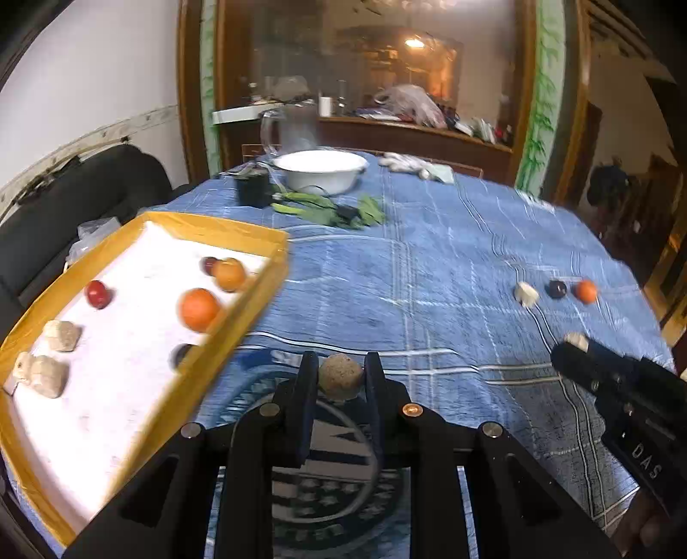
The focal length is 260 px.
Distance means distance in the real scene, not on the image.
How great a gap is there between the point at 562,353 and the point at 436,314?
4.85 inches

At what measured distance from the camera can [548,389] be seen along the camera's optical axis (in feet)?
0.52

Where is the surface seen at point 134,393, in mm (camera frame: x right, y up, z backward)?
(-153, -76, -142)

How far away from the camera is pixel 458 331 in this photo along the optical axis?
210mm

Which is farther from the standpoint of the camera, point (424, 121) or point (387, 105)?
point (387, 105)

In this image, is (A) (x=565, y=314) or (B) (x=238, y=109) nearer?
(A) (x=565, y=314)

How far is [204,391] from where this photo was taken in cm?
14.8

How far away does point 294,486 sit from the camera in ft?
0.37

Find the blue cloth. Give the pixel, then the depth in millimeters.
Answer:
(430, 258), 266 millimeters

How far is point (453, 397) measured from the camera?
0.533 feet

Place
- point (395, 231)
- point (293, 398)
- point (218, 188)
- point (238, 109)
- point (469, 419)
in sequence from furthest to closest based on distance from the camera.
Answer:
point (238, 109)
point (218, 188)
point (395, 231)
point (469, 419)
point (293, 398)

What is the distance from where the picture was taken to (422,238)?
1.030ft

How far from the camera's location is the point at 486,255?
0.984 ft

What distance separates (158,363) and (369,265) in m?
0.21

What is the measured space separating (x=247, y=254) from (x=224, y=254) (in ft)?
0.09

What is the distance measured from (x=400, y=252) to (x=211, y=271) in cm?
19.1

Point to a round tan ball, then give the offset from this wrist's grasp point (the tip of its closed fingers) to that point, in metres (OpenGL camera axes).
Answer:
[340, 377], offset (0.000, -0.003, 0.019)

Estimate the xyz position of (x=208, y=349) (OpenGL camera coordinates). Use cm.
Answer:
(-8.2, -3.7, -14.8)

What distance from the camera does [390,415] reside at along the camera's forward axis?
78 mm
